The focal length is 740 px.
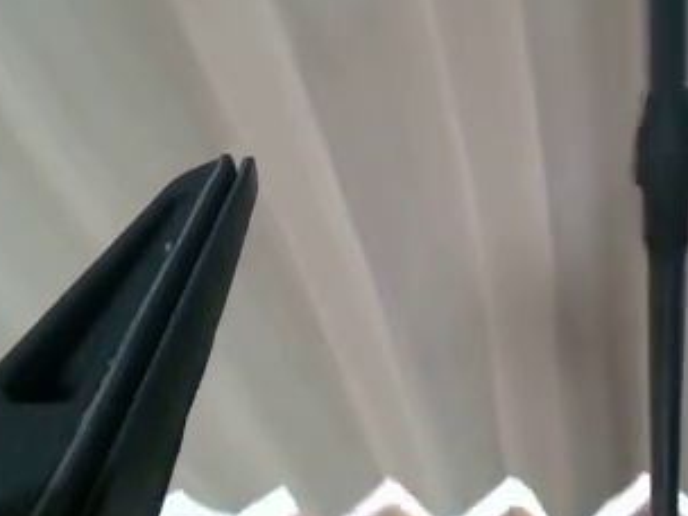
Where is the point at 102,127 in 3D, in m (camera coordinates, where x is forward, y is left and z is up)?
(0.607, 0.186, 0.104)

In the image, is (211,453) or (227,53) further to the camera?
(211,453)

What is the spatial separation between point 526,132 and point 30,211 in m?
0.430

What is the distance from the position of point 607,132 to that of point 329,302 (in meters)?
0.298

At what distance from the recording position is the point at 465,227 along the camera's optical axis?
23.82 inches

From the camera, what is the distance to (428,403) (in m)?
0.807

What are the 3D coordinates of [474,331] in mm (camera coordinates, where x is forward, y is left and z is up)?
(706, -127, -70)

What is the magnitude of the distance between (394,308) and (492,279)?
4.08 inches

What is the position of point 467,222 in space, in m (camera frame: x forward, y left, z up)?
(0.602, -0.103, 0.030)

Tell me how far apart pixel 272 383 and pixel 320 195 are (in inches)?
11.89

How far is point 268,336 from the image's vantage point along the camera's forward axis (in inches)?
30.29

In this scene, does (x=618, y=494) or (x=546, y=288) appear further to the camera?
(x=618, y=494)

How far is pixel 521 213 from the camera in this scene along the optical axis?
0.587 metres

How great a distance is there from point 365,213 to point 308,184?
0.054m

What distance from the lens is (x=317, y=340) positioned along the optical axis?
2.460 feet

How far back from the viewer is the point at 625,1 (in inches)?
18.08

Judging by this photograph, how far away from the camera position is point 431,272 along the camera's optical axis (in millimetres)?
658

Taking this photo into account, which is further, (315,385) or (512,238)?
(315,385)

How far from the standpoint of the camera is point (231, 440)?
3.040 ft

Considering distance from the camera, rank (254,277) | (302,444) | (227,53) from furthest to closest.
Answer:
(302,444) > (254,277) > (227,53)

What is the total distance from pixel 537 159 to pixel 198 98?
0.260 m

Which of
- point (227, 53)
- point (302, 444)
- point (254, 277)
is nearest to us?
point (227, 53)

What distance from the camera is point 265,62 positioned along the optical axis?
527 mm
